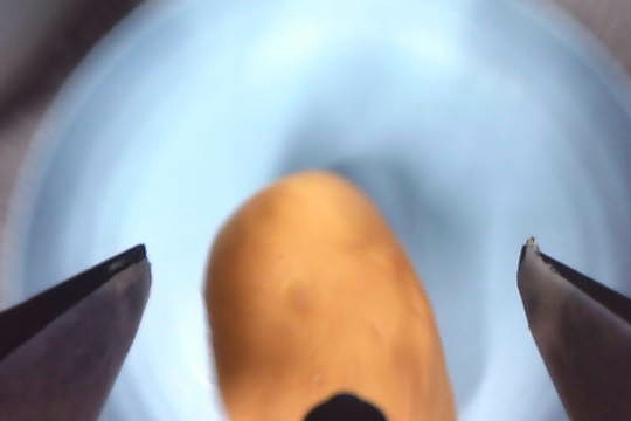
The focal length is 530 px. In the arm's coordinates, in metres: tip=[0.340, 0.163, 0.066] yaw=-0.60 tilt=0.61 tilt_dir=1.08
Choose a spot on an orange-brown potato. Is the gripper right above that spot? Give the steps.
Orange-brown potato: pixel (320, 313)
Spot straight below the gripper: (336, 259)
Gap right in the image ≈ -0.003 m
Gap up in the image ≈ -0.013 m
Image right, in the arm's axes = (cos(yaw), sin(yaw)) = (cos(-0.60), sin(-0.60)) = (0.825, -0.565)
Image up, in the arm's axes = (-sin(yaw), cos(yaw)) = (0.565, 0.825)
Move = gap right × image right + gap up × image up = -0.003 × (0.825, -0.565) + (-0.013) × (0.565, 0.825) = (-0.010, -0.009) m
New position = tip + move = (0.340, 0.163) + (-0.010, -0.009) = (0.330, 0.154) m
Distance to move = √((-0.010)² + (-0.009)²) = 0.013 m
Lined up (within 0.02 m)? 0.013 < 0.02, so yes
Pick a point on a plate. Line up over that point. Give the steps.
Plate: pixel (399, 66)
Spot straight below the gripper: (336, 259)
Gap right in the image ≈ 0.019 m
Gap up in the image ≈ 0.070 m
Image right, in the arm's axes = (cos(yaw), sin(yaw)) = (cos(-0.60), sin(-0.60)) = (0.825, -0.565)
Image up, in the arm's axes = (-sin(yaw), cos(yaw)) = (0.565, 0.825)
Move = gap right × image right + gap up × image up = 0.019 × (0.825, -0.565) + 0.070 × (0.565, 0.825) = (0.055, 0.047) m
New position = tip + move = (0.340, 0.163) + (0.055, 0.047) = (0.395, 0.210) m
Distance to move = √(0.055² + 0.047²) = 0.072 m
Lined up before the move (within 0.02 m)? 0.072 ≥ 0.02, so no
